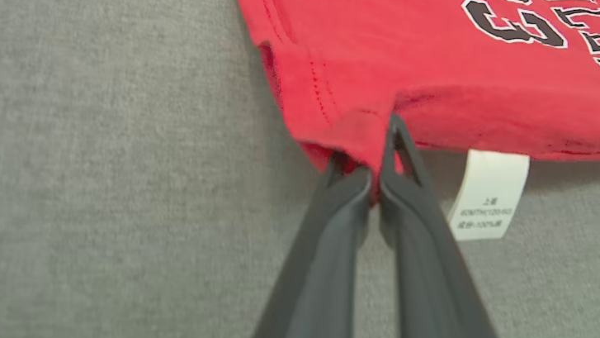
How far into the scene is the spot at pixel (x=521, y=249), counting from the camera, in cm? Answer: About 19.2 cm.
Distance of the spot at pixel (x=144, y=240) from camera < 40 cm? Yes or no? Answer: Yes.
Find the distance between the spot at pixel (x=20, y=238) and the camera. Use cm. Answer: About 14.3 cm.
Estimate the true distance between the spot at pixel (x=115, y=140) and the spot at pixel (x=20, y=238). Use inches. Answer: About 1.6 in.
